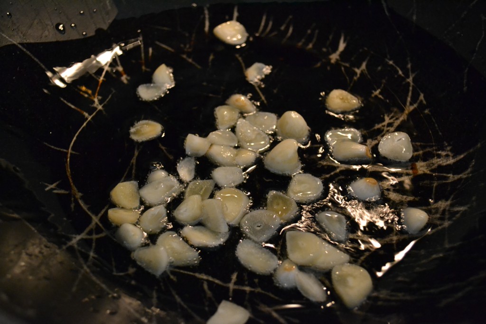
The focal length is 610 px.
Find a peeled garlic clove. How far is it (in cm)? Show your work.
Pixel: (203, 236)
Edges: (181, 233), (227, 239)
Size in the image = √((227 - 181)² + (239 - 233)²) = 46 px
Actual size ≈ 2.1 cm
Depth = focal length × actual size / size in the image = 610 × 2.1 / 46 = 27.8 cm
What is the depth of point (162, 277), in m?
0.263
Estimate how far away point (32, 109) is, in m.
0.304
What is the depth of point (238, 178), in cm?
28.8
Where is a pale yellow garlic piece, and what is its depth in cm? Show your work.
Pixel: (178, 250)
Edges: (160, 235), (195, 264)
Size in the image = √((195 - 160)² + (264 - 235)²) = 45 px
Actual size ≈ 2.0 cm
Depth = focal length × actual size / size in the image = 610 × 2.0 / 45 = 27.1 cm
